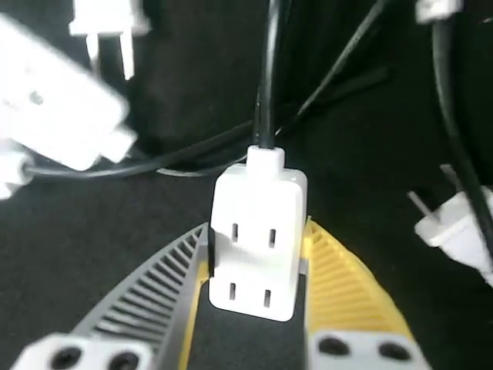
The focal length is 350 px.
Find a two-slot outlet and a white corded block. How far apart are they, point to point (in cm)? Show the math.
Two-slot outlet: pixel (235, 225), depth ≈ 12.2 cm
White corded block: pixel (259, 206), depth ≈ 11.7 cm
Gap across the image ≈ 1.1 cm
Depth gap = 12.2 − 11.7 = 0.5 cm
Straight-line distance = √(gap across the image² + depth gap²) = √(1.1² + 0.5²) = 1.2 cm
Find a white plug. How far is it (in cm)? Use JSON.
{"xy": [98, 18], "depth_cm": 11.7}
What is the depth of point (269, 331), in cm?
13.4
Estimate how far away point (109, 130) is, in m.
0.123
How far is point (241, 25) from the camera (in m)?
0.116
